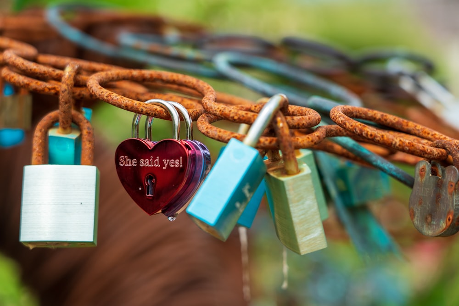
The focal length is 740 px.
the red heart-shaped padlock seen at 152,171 - width: 3.3 centimetres
straight-line distance the red heart-shaped padlock seen at 152,171 to the padlock seen at 233,179: 5.2 centimetres
width (the silver padlock seen at 60,194): 3.4 centimetres
estimated width of the metal shackle loop seen at 49,124: 2.7 centimetres
more distant of the green padlock seen at 293,197 / the rusted chain link seen at 142,78: the rusted chain link
closest to lens, the metal shackle loop seen at 49,124 or the padlock seen at 233,179: the padlock
the padlock seen at 233,179 major axis length: 6.1 centimetres
